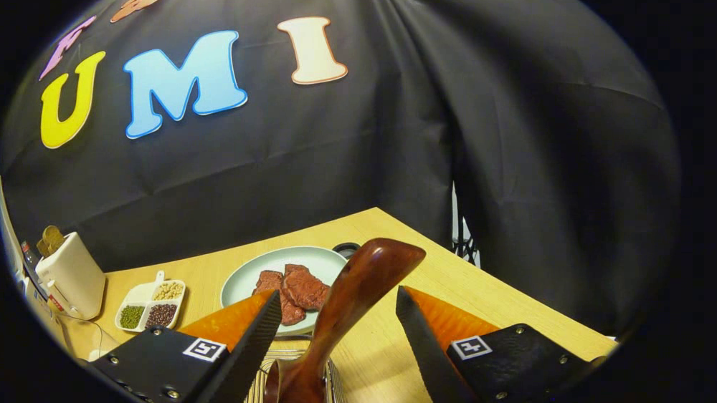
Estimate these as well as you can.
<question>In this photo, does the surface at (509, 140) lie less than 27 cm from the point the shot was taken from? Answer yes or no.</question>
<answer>No.</answer>
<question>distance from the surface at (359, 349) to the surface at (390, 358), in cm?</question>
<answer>Approx. 3.6 cm.</answer>
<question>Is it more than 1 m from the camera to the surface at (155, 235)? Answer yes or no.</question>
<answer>No.</answer>
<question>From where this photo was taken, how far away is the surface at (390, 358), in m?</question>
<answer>Approx. 0.185 m.</answer>
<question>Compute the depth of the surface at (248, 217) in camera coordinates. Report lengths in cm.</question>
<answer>Approx. 52.9 cm.</answer>
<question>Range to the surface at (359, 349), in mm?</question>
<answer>Approx. 201 mm.</answer>
